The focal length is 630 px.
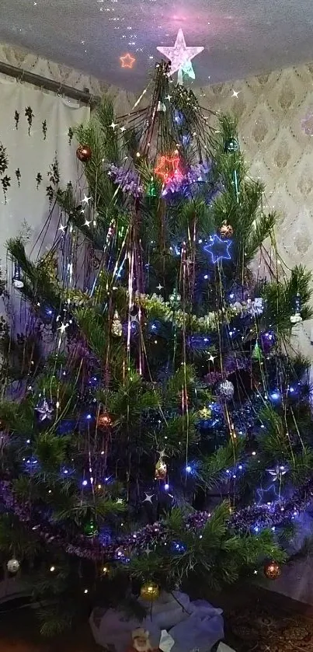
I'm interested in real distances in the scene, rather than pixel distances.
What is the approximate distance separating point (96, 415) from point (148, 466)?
0.86 ft

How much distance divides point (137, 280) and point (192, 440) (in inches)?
18.3

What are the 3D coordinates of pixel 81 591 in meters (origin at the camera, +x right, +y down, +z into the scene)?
(-0.21, 0.75, 1.78)

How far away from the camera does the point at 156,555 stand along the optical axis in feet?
5.22

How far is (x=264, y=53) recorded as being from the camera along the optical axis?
2.26 metres

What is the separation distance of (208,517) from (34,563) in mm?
621

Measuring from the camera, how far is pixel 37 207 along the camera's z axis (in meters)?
2.38

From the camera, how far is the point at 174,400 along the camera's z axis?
5.41 ft

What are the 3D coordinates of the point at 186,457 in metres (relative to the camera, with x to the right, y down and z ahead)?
(0.08, 0.35, 1.69)

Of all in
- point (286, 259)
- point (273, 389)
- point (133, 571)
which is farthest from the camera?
point (286, 259)

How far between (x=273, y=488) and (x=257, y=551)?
26 cm

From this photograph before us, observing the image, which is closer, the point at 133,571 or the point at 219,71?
the point at 133,571

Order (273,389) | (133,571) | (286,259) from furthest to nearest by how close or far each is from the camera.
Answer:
1. (286,259)
2. (273,389)
3. (133,571)

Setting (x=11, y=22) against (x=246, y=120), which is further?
(x=246, y=120)

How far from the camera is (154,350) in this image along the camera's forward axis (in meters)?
1.82

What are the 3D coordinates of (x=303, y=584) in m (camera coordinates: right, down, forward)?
(0.54, 0.95, 2.31)

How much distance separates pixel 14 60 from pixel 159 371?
53.1 inches

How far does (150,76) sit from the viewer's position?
6.27ft

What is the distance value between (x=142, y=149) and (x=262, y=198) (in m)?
0.72

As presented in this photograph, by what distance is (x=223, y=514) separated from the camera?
1538 millimetres

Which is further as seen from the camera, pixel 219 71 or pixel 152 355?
pixel 219 71

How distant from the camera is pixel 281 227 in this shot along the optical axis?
2.48 m

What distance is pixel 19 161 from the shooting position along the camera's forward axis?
2320mm
